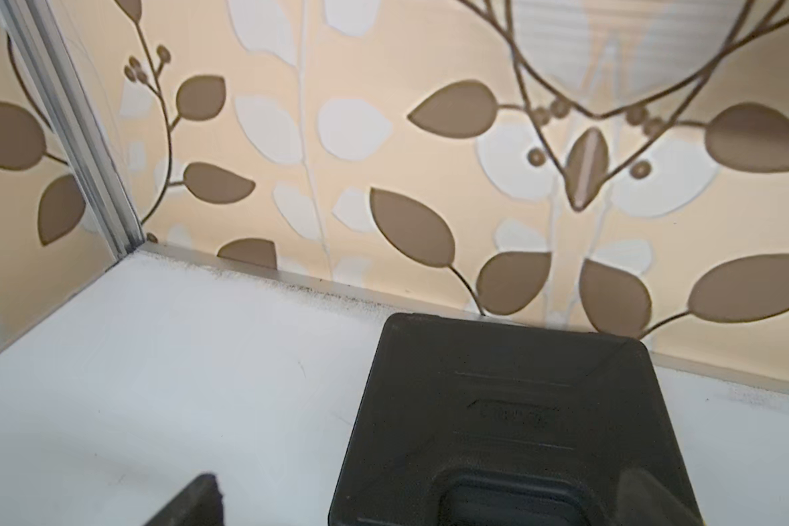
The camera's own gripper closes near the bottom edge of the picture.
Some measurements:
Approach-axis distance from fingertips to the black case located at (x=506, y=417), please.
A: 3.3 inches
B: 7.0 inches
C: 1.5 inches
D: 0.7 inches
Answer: B
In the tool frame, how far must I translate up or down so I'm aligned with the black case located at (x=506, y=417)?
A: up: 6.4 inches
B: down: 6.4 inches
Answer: B
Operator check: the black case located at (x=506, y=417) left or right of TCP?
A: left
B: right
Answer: B
